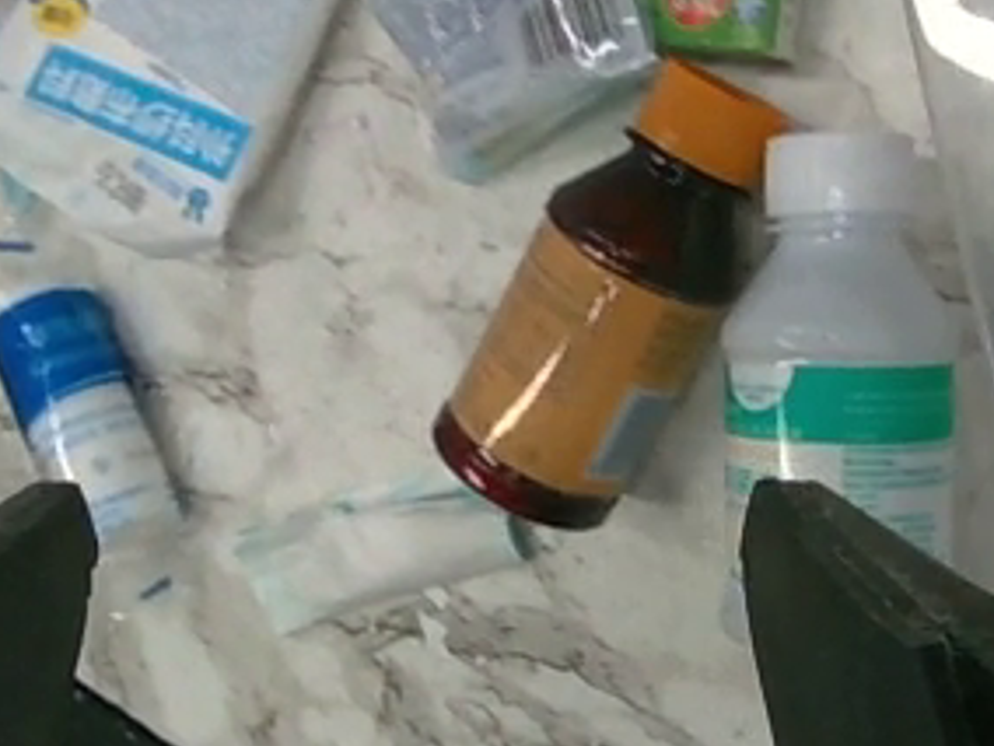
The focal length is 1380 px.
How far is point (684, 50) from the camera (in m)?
0.295
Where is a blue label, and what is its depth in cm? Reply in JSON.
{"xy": [71, 82], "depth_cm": 38.4}
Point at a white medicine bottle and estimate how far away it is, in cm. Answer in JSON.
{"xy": [841, 334], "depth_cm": 25.4}
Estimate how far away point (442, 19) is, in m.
0.324
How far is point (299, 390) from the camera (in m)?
0.380
